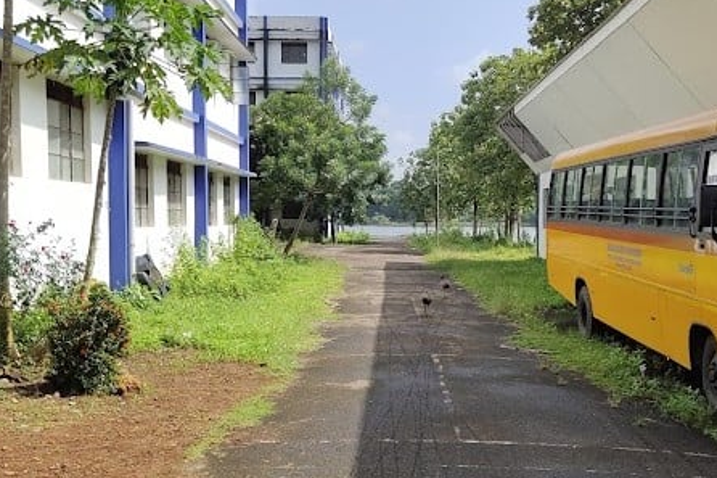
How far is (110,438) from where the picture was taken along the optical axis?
271 inches

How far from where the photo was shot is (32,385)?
8.39 m

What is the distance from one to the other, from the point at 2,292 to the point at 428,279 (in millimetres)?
16384

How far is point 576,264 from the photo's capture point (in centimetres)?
1304

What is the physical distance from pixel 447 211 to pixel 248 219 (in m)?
39.9

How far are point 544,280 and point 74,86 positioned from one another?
1430 cm

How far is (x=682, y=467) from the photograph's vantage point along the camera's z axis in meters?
5.97

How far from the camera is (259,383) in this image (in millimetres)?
9141

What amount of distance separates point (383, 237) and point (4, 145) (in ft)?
213

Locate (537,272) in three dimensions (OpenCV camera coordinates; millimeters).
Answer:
(4671, 878, 24103)

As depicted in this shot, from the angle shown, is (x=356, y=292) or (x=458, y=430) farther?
(x=356, y=292)

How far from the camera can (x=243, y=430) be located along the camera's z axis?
7.18m

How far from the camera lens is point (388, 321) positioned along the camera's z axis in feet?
48.1

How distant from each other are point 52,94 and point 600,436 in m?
8.77

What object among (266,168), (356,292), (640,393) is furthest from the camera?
(266,168)

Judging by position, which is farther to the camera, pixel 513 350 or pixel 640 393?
pixel 513 350

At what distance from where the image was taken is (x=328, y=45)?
5623cm

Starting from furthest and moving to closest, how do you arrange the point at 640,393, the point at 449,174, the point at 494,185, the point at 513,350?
the point at 449,174
the point at 494,185
the point at 513,350
the point at 640,393

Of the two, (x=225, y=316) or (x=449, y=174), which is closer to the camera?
(x=225, y=316)

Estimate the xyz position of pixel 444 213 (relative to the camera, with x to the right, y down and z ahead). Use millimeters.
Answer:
(5905, -1747, 63920)

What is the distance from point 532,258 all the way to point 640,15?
680 inches

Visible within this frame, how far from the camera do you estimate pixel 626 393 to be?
8474mm

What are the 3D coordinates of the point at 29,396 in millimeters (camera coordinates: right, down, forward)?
(-2782, 1343, 8109)
